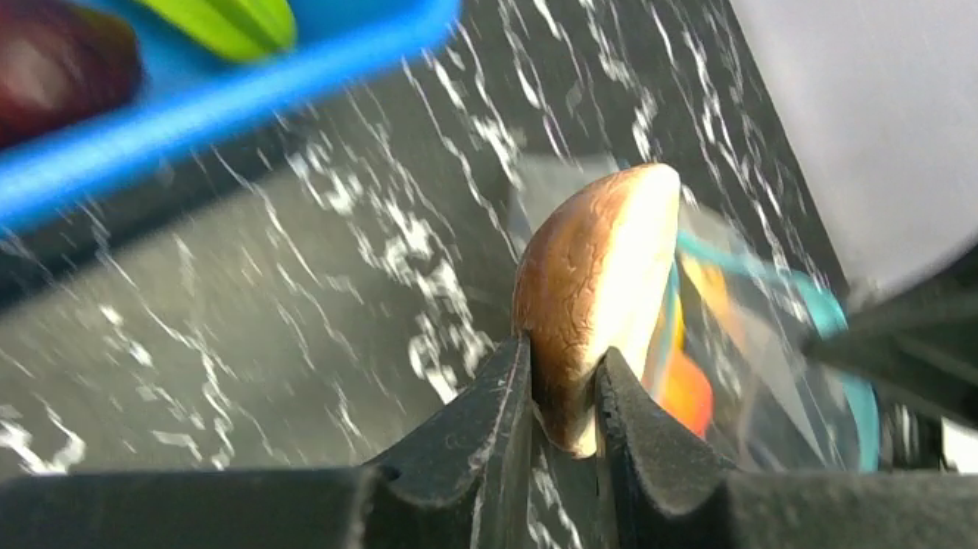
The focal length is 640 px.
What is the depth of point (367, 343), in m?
0.378
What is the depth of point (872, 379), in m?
0.277
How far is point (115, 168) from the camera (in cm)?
20.7
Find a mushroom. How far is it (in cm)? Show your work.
Location: (598, 258)
Edges: (550, 439), (619, 173)
Size in pixels = √((619 − 550)² + (439 − 173)²) = 275 px
True size ≈ 6.1 cm
Depth = focal length × true size ÷ size in pixels = 640 × 6.1 ÷ 275 = 14.2 cm
